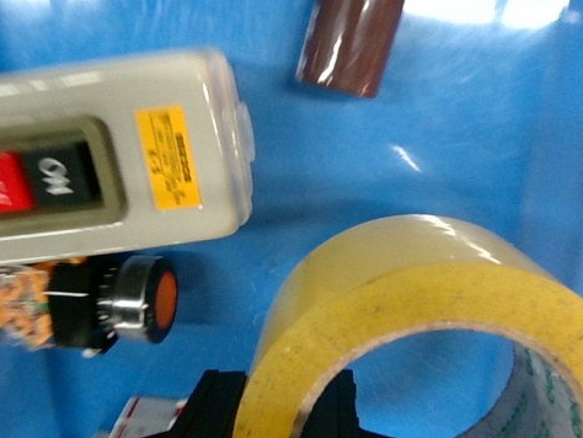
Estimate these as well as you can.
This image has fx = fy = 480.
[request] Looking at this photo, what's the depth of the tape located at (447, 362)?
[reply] ~8.6 inches
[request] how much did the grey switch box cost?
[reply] i can't tell the price of the switch box from the photo.
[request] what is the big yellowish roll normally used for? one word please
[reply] sticking
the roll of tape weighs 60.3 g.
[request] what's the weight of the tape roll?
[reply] 60.3 g
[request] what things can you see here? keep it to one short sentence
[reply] there's a grey switch box, a roll of clear tape, a push button with an orange top, and a shiny brown object on a blue surface.
